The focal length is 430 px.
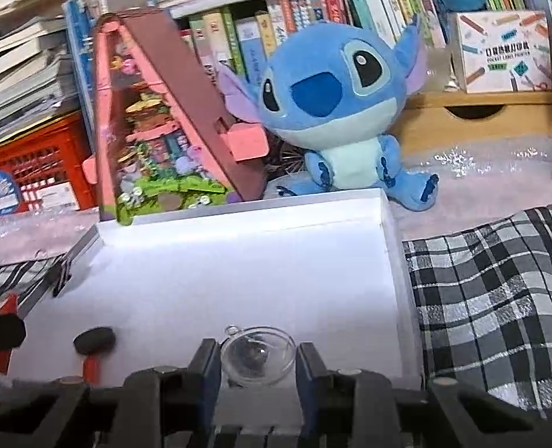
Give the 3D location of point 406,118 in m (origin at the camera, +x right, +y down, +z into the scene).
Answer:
(0.149, -0.121, 0.473)

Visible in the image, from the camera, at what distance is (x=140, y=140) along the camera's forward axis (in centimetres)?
44.5

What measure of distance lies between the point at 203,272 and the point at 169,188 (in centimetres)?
12.4

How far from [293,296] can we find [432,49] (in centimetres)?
34.8

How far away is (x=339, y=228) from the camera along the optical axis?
387mm

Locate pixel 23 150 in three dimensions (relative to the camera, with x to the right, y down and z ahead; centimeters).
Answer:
(-35.6, -11.0, 53.8)

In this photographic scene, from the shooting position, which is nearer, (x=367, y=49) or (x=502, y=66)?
(x=367, y=49)

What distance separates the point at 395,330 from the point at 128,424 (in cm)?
22.8

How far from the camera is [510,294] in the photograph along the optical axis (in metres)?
0.256

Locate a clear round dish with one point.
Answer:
(258, 356)

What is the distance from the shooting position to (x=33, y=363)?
0.938ft

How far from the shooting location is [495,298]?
262 mm

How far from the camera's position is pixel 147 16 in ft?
1.311

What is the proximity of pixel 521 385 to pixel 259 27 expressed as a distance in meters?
0.474

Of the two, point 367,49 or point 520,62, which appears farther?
point 520,62

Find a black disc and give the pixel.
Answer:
(95, 339)

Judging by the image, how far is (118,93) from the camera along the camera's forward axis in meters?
0.412

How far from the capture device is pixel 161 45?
15.98 inches

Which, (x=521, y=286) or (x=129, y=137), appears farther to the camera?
(x=129, y=137)
